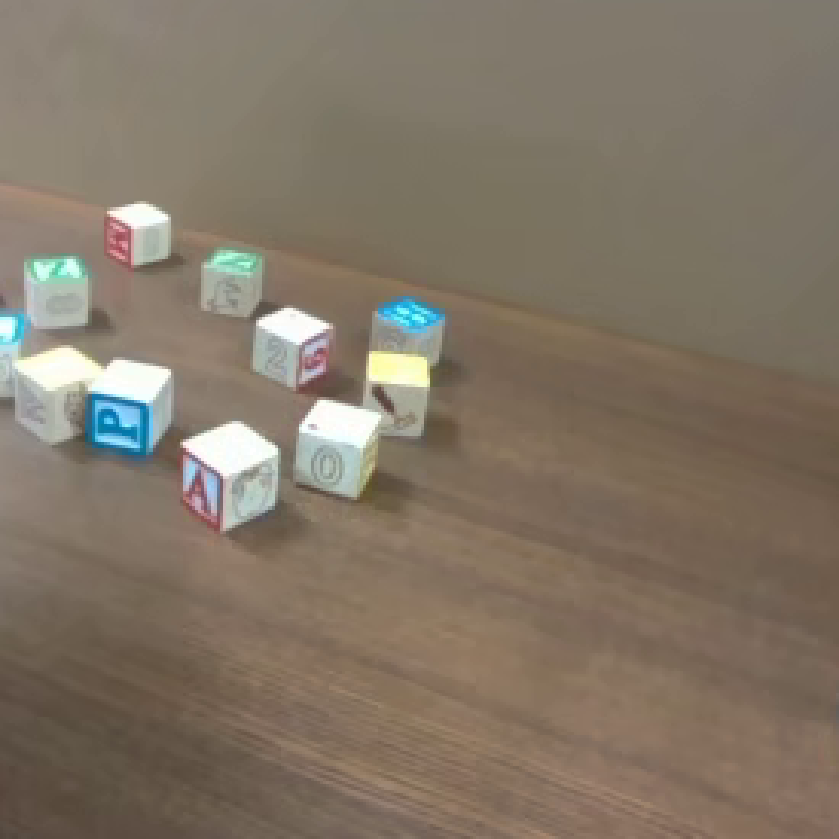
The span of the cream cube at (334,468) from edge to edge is 0.035 m.
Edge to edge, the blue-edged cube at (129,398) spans 0.035 m.
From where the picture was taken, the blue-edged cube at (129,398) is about 0.434 m away.
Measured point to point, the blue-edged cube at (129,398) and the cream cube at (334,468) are 0.095 m apart.
